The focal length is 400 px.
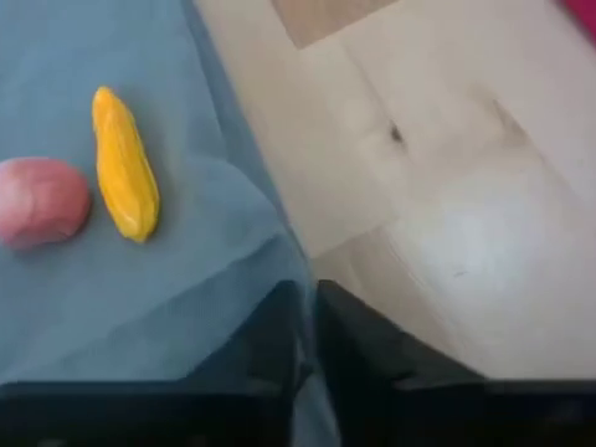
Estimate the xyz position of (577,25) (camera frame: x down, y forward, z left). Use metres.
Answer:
(-0.063, 0.135, -0.089)

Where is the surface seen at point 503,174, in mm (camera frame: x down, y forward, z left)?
(-14, 123, -60)

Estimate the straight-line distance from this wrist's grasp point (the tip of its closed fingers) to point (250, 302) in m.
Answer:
0.016

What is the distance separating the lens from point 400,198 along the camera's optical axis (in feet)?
0.412

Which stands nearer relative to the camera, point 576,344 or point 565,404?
point 565,404

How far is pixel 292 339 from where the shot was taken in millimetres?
72

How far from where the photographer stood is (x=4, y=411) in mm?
33

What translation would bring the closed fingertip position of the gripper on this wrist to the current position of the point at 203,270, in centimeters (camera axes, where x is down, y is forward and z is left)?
(-0.5, 0.8, 3.0)

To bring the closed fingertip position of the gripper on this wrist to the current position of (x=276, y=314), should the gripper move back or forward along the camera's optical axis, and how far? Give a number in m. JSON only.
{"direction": "back", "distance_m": 0.028}

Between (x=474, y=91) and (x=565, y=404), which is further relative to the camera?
(x=474, y=91)

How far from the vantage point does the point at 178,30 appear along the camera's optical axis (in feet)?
0.488

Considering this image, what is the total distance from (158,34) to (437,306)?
0.138 metres

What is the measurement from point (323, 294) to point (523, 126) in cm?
8.4

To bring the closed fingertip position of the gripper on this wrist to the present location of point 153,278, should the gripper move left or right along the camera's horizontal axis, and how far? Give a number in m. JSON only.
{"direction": "left", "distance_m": 0.046}

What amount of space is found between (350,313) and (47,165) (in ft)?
0.336

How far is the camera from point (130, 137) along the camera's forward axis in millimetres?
128

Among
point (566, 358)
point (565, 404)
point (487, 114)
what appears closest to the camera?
point (565, 404)

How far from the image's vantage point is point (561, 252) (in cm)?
11.4

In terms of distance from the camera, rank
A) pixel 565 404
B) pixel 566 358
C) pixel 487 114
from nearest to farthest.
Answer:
pixel 565 404, pixel 566 358, pixel 487 114

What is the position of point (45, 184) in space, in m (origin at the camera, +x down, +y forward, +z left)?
(-0.012, 0.116, 0.077)

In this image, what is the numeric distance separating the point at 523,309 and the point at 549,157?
1.81 inches

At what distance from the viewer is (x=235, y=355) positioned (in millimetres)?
64

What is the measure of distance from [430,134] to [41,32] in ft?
0.532

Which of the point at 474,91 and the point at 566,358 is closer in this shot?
the point at 566,358

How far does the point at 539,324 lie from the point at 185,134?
4.62 inches

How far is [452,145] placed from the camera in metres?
0.128

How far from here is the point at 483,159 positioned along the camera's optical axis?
12.6cm
